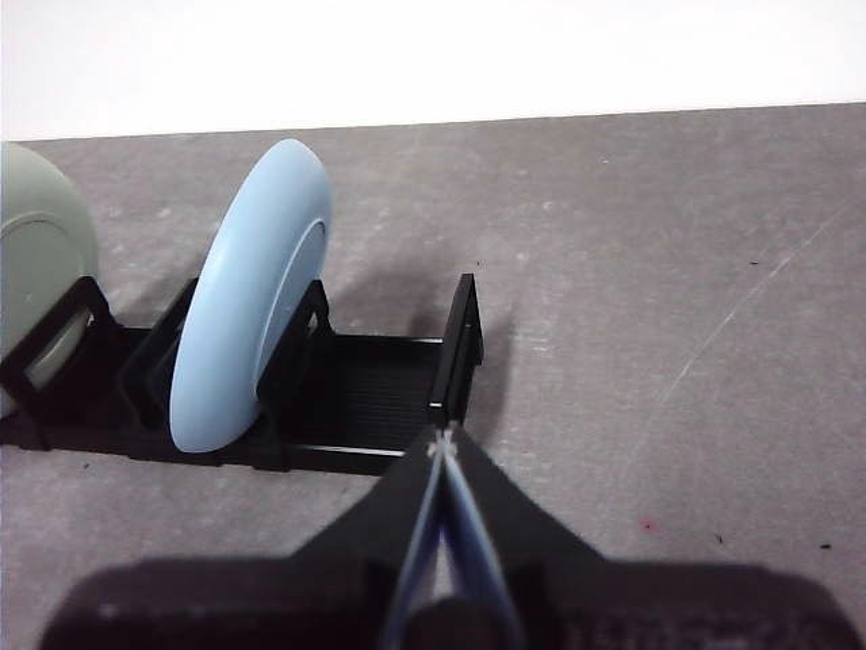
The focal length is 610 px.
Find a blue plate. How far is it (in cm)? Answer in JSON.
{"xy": [265, 256], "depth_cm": 30.1}
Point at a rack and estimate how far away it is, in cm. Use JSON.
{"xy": [347, 400], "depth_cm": 43.8}
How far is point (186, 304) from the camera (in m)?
0.430
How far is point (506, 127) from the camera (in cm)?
73.0
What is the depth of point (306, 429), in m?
0.420
